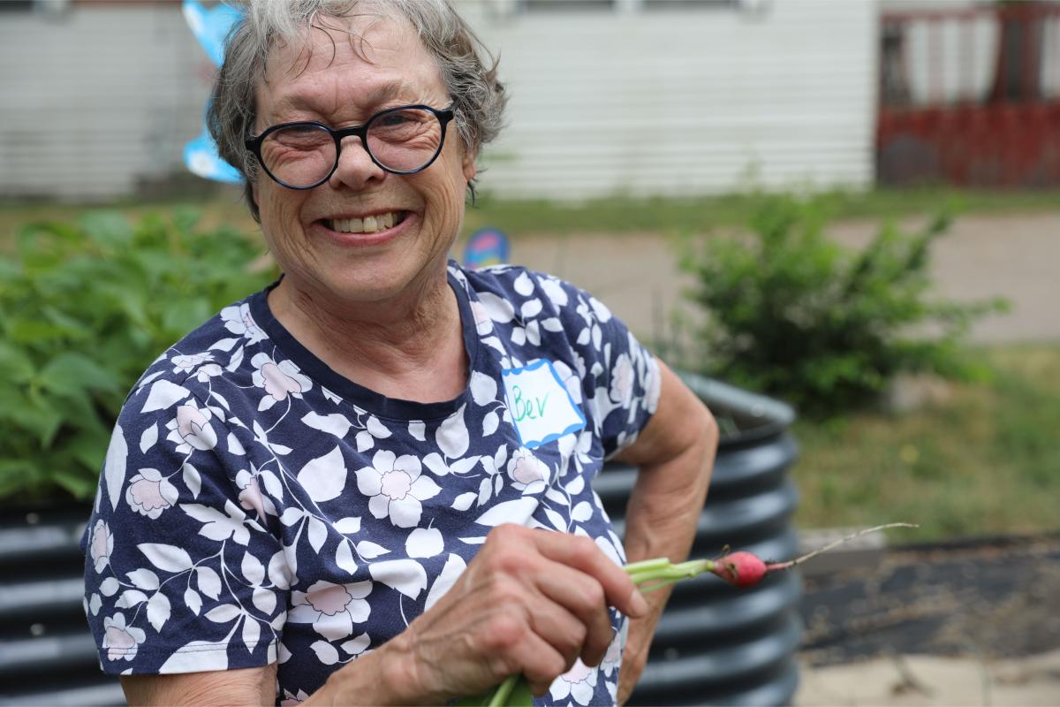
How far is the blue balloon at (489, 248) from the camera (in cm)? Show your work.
Edges: (464, 248), (510, 248)
Real size ≈ 11.9 cm
Size in pixels = 510 − 464 = 46 px
Focal length ≈ 1270 px
Depth = focal length × real size ÷ size in pixels = 1270 × 11.9 ÷ 46 = 328.5 cm
